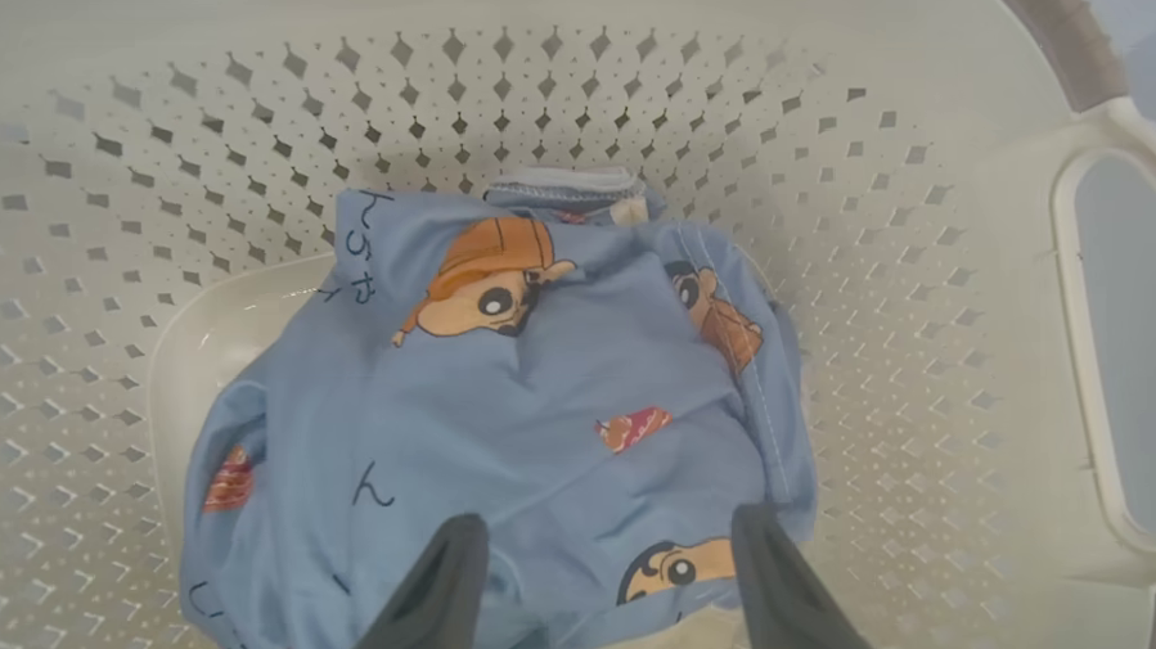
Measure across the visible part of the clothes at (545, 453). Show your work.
True size: about 16.5 cm
Endpoints: (184, 495), (803, 424)
Apparent size = sqrt((803 - 184)^2 + (495 - 424)^2) = 623 px
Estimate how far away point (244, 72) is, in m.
0.13
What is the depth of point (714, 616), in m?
0.20
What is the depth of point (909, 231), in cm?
18.1
